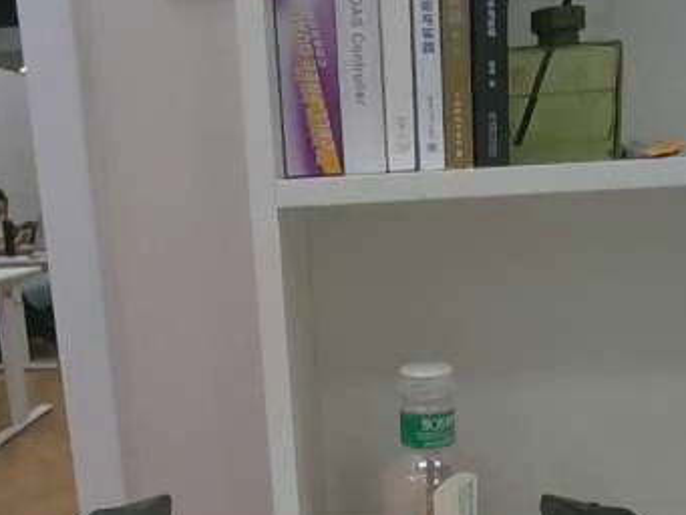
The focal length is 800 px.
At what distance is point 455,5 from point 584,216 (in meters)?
0.28

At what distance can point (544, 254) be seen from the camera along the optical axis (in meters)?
0.77

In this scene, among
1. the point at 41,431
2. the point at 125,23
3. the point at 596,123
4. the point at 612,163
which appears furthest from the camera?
the point at 41,431

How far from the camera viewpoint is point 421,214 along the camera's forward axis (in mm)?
762

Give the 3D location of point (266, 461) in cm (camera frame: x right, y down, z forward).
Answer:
(-7.9, 21.2, 80.7)

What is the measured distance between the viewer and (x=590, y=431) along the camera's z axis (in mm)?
783

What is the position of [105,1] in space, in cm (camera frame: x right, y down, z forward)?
(-22.4, -24.0, 76.1)

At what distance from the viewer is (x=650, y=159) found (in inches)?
20.52

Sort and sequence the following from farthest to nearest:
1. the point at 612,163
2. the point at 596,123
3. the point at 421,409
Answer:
1. the point at 596,123
2. the point at 421,409
3. the point at 612,163

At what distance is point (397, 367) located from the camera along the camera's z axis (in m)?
0.78

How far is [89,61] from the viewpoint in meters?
0.77

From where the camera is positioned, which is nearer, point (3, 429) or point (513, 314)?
point (513, 314)

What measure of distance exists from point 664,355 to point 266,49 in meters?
0.49

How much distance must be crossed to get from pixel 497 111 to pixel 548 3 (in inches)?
8.90

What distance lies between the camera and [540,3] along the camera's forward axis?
0.74 m

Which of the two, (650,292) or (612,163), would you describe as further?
(650,292)

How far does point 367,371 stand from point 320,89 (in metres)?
0.31

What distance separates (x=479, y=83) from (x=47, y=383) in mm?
4258

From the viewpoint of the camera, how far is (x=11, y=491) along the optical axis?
2.83 meters

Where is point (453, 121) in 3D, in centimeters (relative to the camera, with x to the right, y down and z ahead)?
(7.7, -9.4, 57.1)

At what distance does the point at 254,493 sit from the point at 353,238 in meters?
0.29

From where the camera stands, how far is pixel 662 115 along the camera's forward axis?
0.75 meters

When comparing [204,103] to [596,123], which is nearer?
[596,123]
